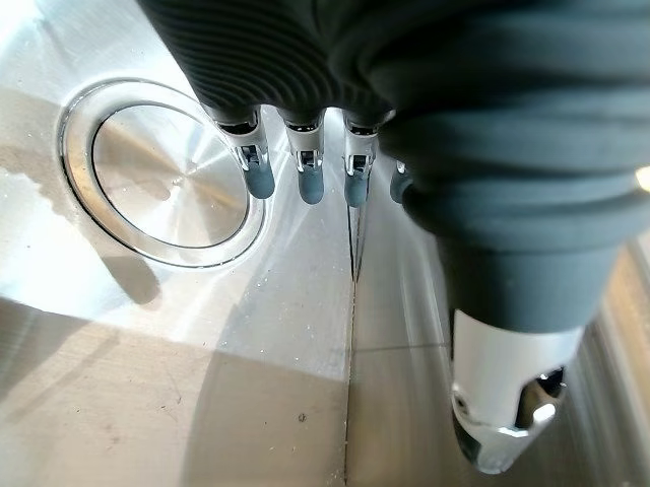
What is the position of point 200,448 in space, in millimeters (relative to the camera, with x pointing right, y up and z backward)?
(-83, -119, -203)

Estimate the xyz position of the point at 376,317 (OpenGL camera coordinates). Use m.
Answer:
(0.049, -0.059, -0.341)

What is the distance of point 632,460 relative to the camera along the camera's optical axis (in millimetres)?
184

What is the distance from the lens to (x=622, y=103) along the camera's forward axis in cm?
4.4

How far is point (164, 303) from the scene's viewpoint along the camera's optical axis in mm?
211

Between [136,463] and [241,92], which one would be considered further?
[136,463]

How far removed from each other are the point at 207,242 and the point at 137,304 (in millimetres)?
70

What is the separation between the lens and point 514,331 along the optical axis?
6.1 cm

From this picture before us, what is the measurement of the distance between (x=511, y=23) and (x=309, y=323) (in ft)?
0.941

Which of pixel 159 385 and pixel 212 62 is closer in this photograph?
pixel 212 62

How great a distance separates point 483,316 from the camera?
0.063 metres

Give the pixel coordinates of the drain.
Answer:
(168, 172)

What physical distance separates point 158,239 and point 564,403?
298mm

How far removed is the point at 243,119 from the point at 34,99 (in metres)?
0.163

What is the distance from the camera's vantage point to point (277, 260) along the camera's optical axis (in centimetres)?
30.1

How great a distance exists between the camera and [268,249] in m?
0.297

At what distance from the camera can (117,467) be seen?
0.554 ft

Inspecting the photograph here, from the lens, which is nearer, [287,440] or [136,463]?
[136,463]
